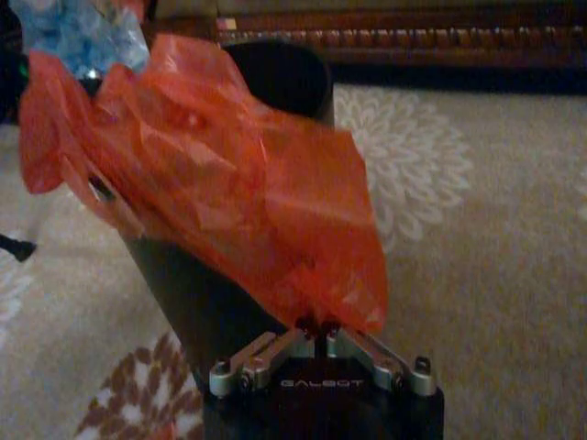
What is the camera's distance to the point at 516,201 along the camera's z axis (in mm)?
507

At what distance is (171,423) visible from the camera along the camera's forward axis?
352 mm

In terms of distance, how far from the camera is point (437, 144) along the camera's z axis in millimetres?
624

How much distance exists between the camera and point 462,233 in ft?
1.588

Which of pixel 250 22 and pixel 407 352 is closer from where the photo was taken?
pixel 407 352

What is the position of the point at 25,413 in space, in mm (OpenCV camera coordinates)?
(-350, 183, 384)

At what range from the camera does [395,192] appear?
0.558 meters

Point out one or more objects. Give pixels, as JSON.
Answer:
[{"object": "garbage bag", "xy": [230, 175]}, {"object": "trash bin", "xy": [197, 303]}]

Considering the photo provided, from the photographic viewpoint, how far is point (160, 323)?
439mm

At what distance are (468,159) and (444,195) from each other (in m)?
0.100

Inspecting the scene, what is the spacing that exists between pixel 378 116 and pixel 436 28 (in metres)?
0.176

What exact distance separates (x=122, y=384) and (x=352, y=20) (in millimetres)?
678

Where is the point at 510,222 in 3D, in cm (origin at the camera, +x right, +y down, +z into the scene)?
(35.0, -0.4, 48.3)

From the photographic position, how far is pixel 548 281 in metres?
0.414

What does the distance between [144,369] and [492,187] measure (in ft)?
1.993

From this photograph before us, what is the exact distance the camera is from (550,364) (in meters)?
0.354

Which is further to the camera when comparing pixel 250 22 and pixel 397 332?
pixel 250 22

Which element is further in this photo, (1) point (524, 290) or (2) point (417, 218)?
(2) point (417, 218)
